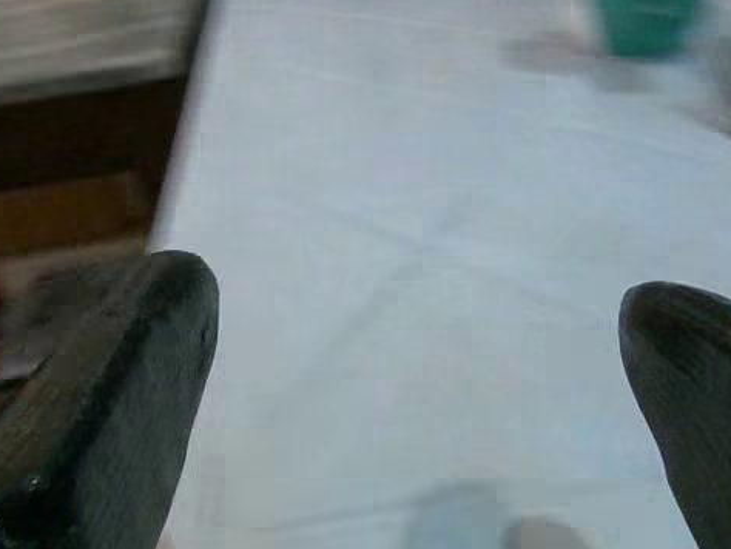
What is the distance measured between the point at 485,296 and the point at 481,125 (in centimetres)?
12.3

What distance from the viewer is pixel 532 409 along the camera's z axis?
15.4 centimetres

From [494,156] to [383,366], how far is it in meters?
0.13

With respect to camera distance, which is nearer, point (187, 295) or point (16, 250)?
point (187, 295)

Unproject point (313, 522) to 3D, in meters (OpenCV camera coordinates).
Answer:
(-0.011, 0.053, 0.134)

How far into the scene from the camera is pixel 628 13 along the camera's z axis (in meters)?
0.30

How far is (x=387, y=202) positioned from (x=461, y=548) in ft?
0.46

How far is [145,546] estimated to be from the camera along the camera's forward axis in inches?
3.01

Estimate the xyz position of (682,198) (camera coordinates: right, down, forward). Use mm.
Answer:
(114, -27, 219)

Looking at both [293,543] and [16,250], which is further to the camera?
[16,250]

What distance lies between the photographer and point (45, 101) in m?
0.44

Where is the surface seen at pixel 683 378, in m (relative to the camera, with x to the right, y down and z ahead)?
(0.043, 0.014, 0.083)

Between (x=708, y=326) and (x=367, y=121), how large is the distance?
0.800 feet

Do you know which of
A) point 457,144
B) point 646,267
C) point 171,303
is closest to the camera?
point 171,303

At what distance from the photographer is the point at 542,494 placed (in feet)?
0.45

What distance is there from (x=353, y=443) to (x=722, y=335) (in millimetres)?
93

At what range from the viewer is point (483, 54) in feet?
1.19

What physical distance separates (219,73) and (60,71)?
12.5 centimetres

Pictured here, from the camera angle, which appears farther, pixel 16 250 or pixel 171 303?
pixel 16 250

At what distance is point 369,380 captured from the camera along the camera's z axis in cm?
16.6

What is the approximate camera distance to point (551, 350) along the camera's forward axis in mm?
168

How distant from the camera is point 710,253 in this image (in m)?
0.19

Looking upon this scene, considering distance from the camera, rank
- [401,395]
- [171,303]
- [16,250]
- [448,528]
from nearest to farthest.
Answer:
[171,303]
[448,528]
[401,395]
[16,250]
